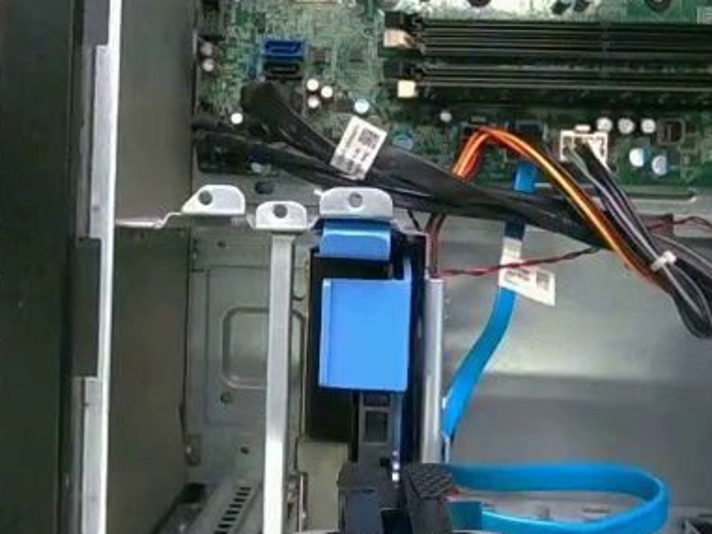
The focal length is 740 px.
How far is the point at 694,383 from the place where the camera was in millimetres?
333

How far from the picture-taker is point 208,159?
311mm

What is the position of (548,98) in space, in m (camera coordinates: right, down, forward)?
(0.078, -0.069, 0.298)

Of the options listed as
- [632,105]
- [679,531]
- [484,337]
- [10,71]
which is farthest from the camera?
[679,531]

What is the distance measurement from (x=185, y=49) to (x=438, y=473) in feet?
0.685

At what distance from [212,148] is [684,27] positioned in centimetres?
20.2

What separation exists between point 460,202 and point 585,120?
8.6cm

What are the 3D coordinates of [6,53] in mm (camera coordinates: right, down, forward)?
(-78, -48, 161)

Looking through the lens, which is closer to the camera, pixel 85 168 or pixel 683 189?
pixel 85 168

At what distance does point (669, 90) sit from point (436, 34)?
0.096 metres

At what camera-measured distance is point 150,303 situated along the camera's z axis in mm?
276

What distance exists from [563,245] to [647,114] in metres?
0.076

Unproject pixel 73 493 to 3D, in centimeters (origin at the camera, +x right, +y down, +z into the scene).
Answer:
(-6.5, 5.2, 17.2)

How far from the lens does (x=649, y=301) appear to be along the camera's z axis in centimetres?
33.2

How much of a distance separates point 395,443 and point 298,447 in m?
0.024

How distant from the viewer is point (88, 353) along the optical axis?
0.170m

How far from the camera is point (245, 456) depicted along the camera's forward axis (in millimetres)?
342

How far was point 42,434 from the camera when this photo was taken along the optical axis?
16.7 cm

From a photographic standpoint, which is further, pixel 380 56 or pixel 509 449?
pixel 509 449

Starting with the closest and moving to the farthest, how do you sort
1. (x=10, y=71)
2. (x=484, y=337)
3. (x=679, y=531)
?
1. (x=10, y=71)
2. (x=484, y=337)
3. (x=679, y=531)

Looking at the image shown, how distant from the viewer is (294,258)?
185mm

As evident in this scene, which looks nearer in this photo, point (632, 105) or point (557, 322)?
point (632, 105)

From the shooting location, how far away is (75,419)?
17.1 centimetres
